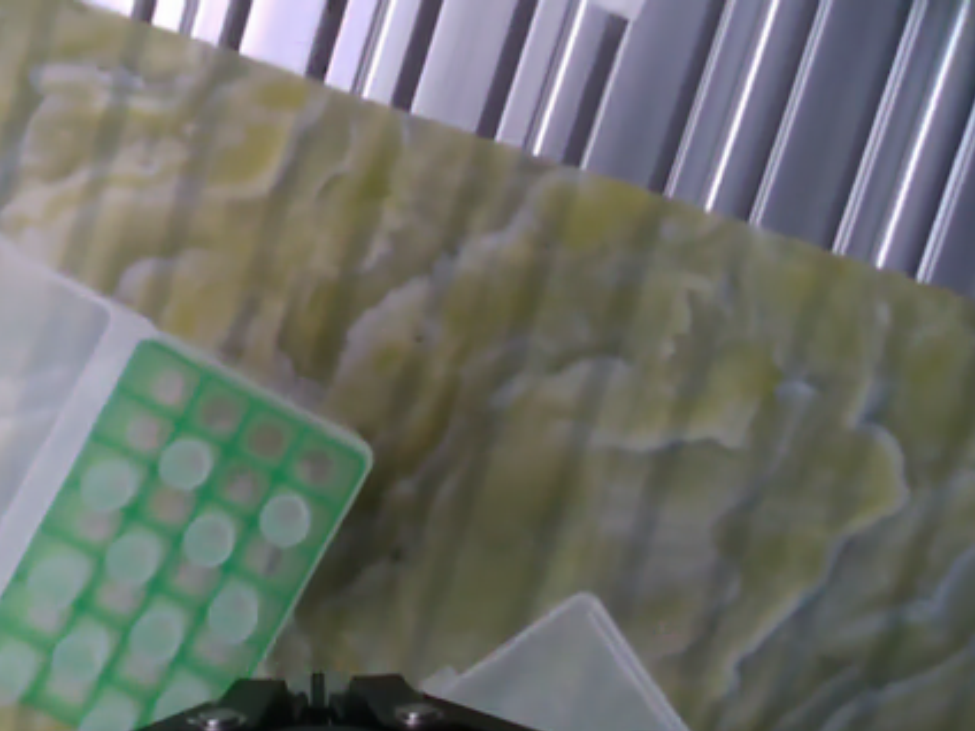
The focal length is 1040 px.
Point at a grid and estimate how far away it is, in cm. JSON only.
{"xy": [210, 486], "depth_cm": 32.8}
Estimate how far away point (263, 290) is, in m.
0.461
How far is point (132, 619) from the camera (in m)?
0.330
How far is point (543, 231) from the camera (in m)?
0.459
